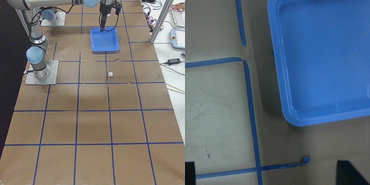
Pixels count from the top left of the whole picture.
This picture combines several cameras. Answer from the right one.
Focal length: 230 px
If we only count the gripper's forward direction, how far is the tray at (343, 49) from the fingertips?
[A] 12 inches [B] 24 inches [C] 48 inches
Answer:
[A] 12 inches
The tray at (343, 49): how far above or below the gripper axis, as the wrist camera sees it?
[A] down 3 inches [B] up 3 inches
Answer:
[B] up 3 inches
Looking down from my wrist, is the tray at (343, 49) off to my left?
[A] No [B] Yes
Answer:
[A] No
